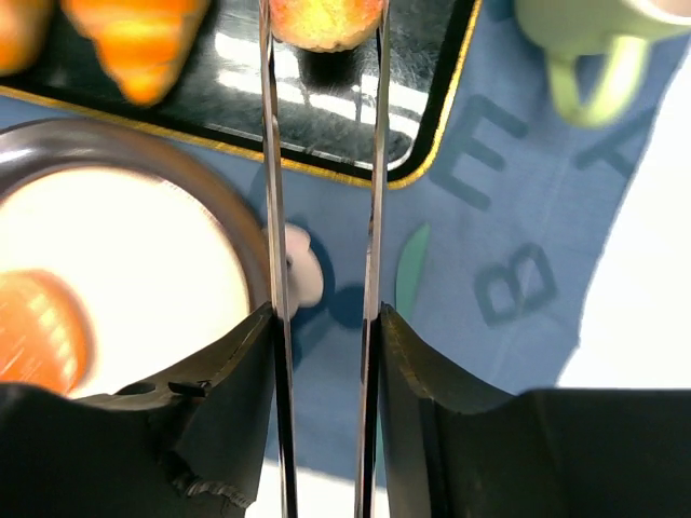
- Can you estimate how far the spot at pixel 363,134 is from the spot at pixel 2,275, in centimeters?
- ~23.1 cm.
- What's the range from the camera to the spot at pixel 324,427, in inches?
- ~12.1 in.
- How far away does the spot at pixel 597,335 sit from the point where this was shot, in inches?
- ~11.6 in.
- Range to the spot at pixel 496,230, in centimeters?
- ~26.7 cm.
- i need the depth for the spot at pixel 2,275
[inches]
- ~9.8 in.
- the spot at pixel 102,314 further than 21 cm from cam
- Yes.
